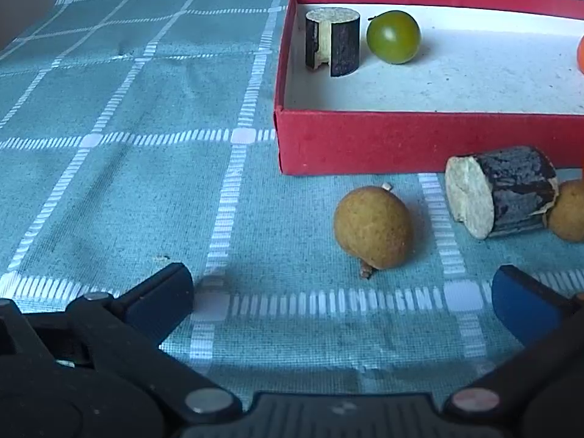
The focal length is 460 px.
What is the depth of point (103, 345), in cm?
7.2
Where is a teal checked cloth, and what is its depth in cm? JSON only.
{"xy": [82, 115], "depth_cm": 24.4}
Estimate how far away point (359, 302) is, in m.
0.148
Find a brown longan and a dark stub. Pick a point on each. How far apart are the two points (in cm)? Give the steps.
Brown longan: at (373, 226), depth ≈ 14.8 cm
Dark stub: at (503, 191), depth ≈ 15.3 cm
Difference across the image ≈ 4.7 cm
Depth difference = 15.3 - 14.8 = 0.5 cm
Straight-line distance = √(difference across the image² + depth difference²) = √(4.7² + 0.5²) = 4.7 cm
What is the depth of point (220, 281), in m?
0.154
